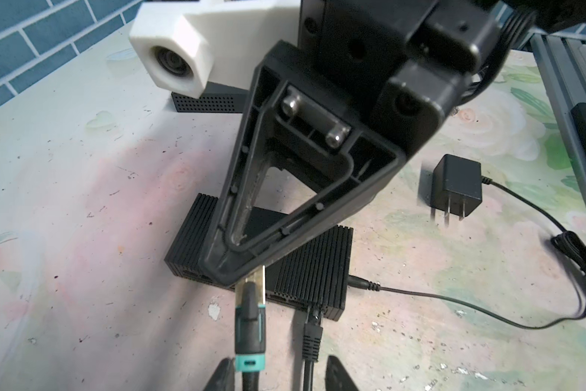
1. Suppose the image were accidentally flipped left-to-right. On which side of centre would the square wall adapter then be, right or left?
left
2. If every pixel's x were replaced by width minus x, which side would the square wall adapter land on, right or left?
left
